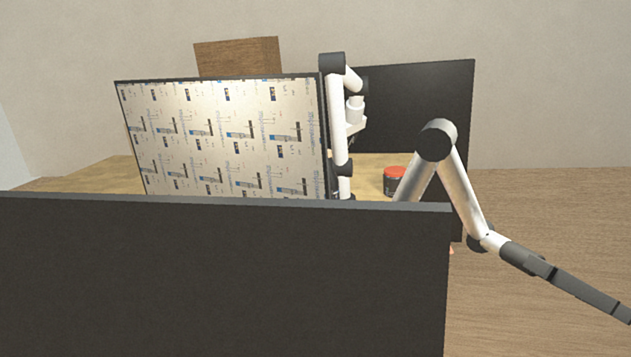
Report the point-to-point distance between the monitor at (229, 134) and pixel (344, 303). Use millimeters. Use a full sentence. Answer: The distance of the monitor at (229, 134) from pixel (344, 303) is about 500 millimetres.
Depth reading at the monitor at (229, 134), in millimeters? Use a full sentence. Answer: The distance between the camera and the monitor at (229, 134) comes out to 788 millimetres.
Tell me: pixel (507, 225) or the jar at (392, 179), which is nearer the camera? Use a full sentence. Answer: Measured from the camera, the closer of pixel (507, 225) and the jar at (392, 179) is the jar at (392, 179).
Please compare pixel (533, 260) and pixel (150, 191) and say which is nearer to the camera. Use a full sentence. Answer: When pixel (533, 260) and pixel (150, 191) are compared by distance to the camera, the closer is pixel (533, 260).
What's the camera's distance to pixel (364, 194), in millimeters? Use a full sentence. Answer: The camera is separated from pixel (364, 194) by 1281 millimetres.
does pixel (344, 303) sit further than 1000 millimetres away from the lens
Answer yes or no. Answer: no
